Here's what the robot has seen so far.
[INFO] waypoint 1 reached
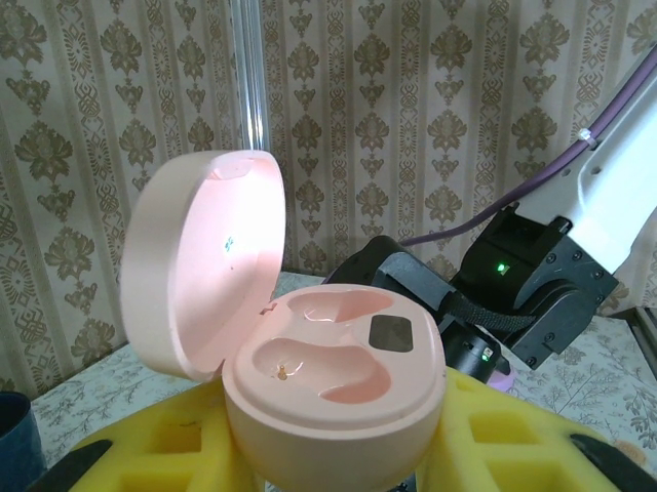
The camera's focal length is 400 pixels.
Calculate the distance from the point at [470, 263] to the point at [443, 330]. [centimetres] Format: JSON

{"value_cm": 5.8}

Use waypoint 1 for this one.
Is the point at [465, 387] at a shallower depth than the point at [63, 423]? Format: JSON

{"value": true}

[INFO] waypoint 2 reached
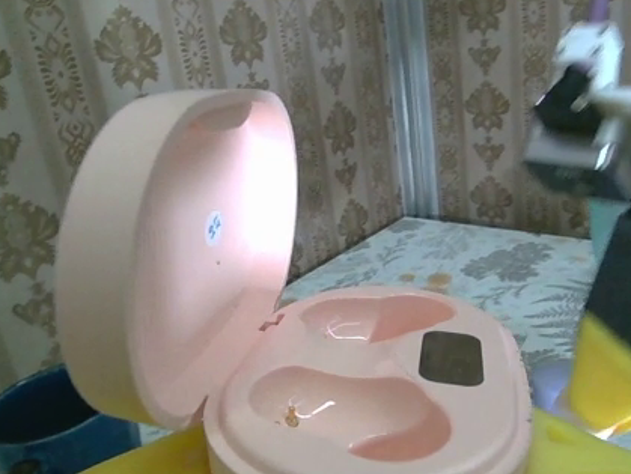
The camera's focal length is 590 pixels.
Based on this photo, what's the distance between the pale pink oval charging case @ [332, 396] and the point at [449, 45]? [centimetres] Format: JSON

{"value_cm": 82.1}

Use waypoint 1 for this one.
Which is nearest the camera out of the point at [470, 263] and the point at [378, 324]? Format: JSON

{"value": "point at [378, 324]"}

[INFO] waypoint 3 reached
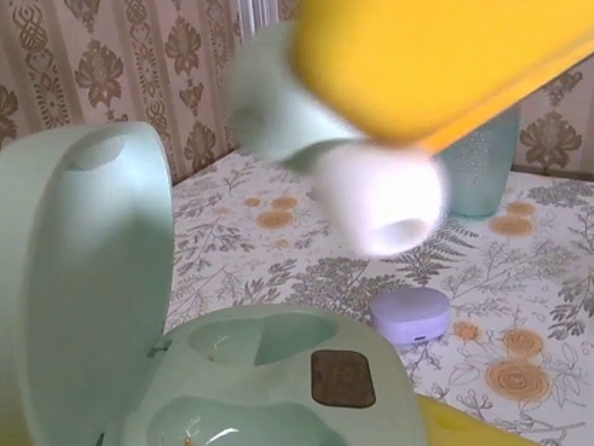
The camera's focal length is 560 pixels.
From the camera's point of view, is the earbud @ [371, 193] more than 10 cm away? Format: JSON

{"value": false}

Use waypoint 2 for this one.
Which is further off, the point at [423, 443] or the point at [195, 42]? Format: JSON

{"value": "point at [195, 42]"}

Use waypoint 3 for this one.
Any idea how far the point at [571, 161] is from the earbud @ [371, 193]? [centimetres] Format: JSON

{"value_cm": 71.7}

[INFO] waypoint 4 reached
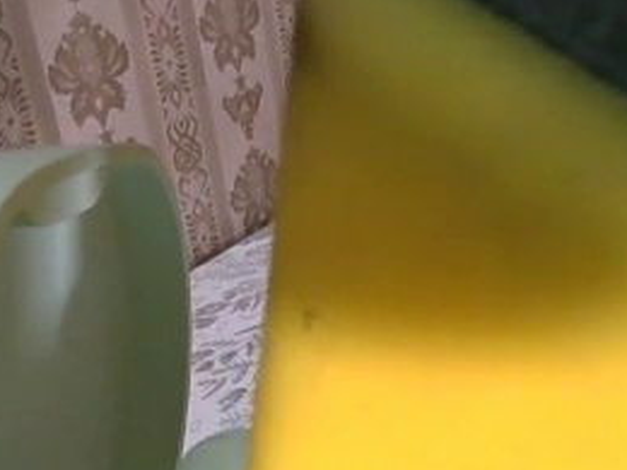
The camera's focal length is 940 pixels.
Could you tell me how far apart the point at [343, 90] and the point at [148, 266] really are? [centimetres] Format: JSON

{"value_cm": 6.1}

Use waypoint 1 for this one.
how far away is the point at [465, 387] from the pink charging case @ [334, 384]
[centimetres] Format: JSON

{"value_cm": 2.6}

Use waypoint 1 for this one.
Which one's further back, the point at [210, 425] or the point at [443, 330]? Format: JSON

{"value": "point at [443, 330]"}

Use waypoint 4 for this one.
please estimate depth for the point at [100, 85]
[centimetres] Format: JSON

{"value_cm": 64.3}

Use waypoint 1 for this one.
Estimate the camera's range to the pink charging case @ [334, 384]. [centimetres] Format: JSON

{"value_cm": 6.5}

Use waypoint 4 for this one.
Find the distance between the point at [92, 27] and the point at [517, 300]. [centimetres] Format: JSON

{"value_cm": 62.9}

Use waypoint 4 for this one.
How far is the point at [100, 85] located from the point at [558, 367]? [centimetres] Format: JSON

{"value_cm": 63.2}

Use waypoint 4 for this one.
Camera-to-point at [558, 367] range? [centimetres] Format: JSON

{"value_cm": 3.8}

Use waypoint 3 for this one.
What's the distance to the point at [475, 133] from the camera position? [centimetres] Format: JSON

{"value_cm": 52.6}

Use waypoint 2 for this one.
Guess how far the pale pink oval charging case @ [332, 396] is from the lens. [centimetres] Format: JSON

{"value_cm": 6.7}

